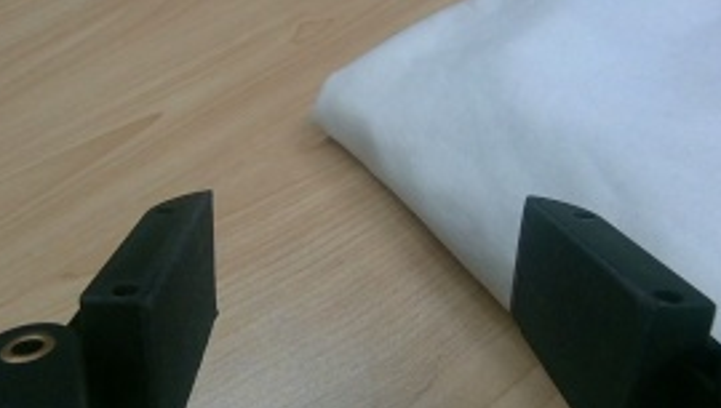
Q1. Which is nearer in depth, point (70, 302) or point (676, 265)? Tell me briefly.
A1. The closer one is point (676, 265).

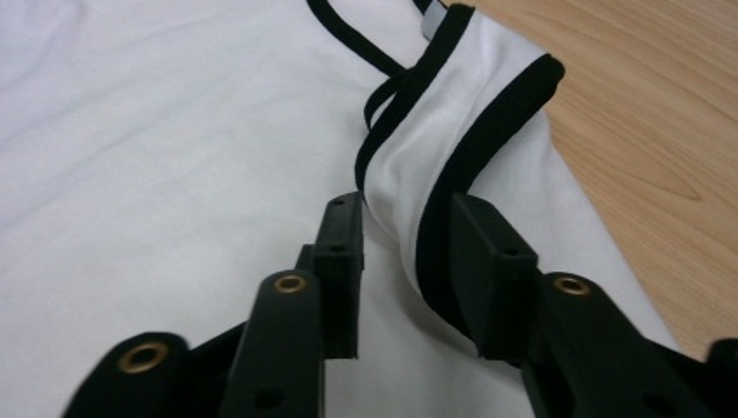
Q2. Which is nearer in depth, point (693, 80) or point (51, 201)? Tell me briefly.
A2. The closer one is point (51, 201).

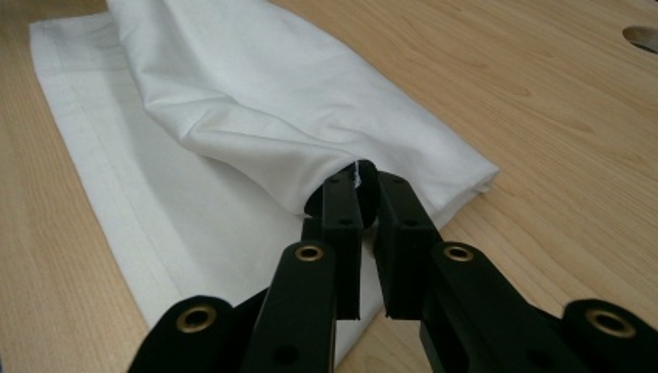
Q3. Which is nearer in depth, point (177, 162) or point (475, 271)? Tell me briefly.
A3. The closer one is point (475, 271).

